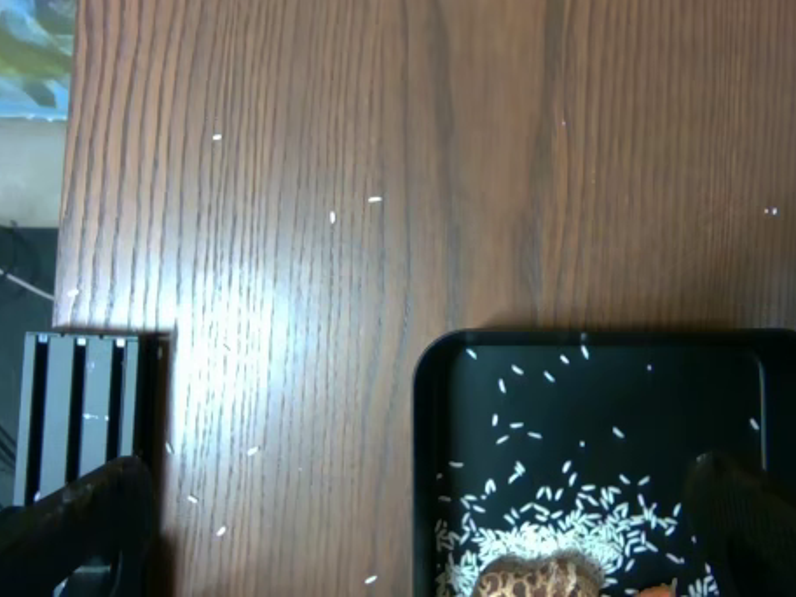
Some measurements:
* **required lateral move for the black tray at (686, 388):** right
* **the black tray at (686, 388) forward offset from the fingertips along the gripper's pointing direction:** 6 inches
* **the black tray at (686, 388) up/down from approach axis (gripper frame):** 4 inches down
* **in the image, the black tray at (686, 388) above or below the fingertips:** above
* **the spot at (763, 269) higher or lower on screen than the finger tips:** higher
